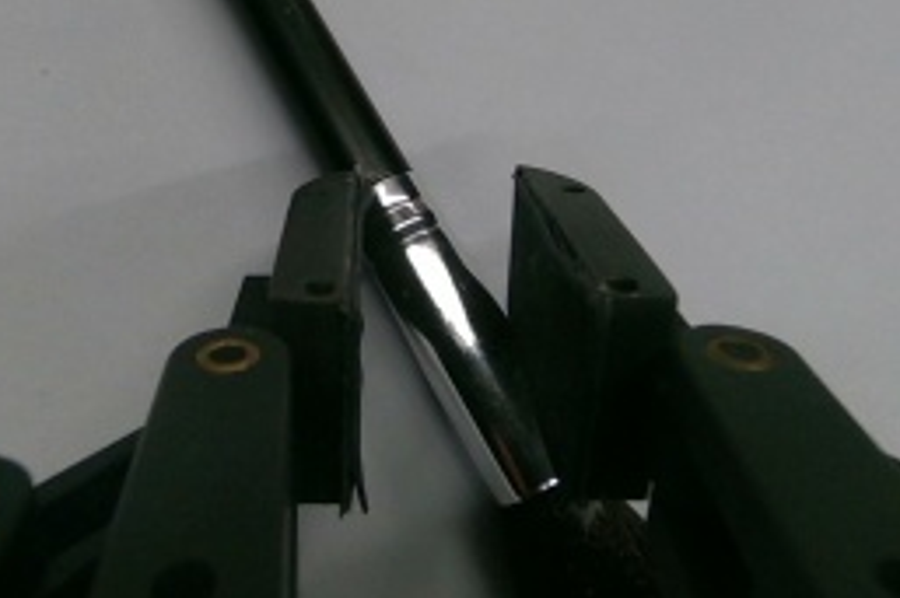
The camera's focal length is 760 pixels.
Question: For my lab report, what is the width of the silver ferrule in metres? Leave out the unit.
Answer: 0.01

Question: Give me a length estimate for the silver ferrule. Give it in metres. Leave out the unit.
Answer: 0.04

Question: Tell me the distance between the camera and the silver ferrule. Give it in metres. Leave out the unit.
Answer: 0.09

